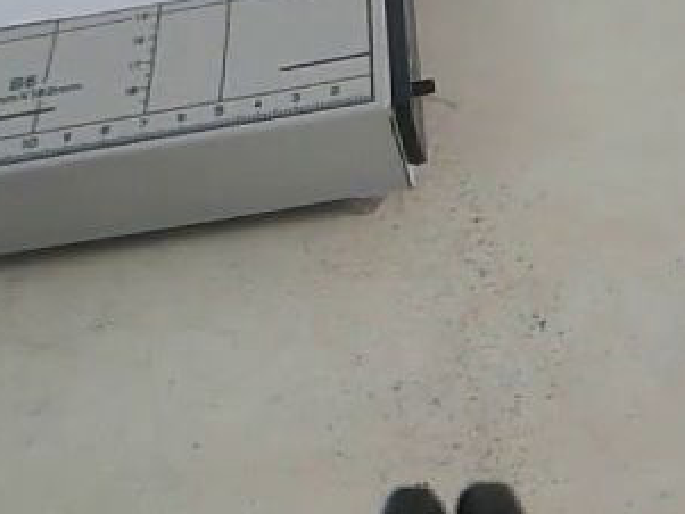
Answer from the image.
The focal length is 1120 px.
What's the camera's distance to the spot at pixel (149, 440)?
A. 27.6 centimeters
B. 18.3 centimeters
A.
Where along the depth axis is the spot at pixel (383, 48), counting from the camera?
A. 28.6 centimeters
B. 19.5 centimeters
A.
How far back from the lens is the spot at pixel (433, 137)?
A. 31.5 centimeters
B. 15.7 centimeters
A.
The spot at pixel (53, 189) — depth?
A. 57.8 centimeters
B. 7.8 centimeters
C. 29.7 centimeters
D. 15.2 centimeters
C.
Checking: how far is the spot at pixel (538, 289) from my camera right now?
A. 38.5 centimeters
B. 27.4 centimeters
B.
